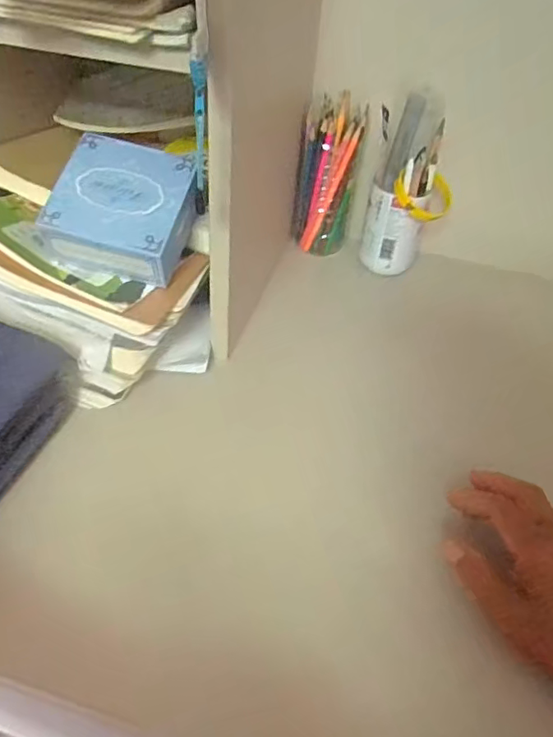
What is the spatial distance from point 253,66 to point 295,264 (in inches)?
9.39

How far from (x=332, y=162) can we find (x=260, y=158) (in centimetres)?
9.8

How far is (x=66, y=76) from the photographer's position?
54.8 cm

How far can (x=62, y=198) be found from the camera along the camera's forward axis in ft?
1.44

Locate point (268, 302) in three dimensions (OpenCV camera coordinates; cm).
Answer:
(-1.1, -9.0, 75.8)

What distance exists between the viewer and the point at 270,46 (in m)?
0.60

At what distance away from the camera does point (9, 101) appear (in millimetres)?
521

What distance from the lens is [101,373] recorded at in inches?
18.26

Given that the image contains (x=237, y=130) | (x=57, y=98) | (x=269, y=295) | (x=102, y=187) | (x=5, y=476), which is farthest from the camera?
(x=269, y=295)

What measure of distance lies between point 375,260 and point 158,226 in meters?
0.29

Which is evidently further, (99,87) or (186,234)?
(99,87)

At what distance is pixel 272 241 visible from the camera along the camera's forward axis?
717 mm

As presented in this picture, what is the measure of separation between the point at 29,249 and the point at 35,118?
169 millimetres

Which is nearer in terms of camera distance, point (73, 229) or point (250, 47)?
point (73, 229)

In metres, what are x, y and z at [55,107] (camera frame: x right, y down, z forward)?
(-0.222, -0.262, 0.554)

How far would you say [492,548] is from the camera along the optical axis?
349 mm

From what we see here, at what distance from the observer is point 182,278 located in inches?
19.01

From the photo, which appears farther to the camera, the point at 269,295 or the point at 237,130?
the point at 269,295

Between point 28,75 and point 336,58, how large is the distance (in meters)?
0.32

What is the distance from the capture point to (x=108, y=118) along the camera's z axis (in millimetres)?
579

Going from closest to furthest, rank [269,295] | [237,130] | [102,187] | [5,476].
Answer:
[5,476], [102,187], [237,130], [269,295]

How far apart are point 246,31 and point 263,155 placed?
0.13 metres

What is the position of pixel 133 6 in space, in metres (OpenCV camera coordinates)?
(-0.088, -0.223, 0.341)
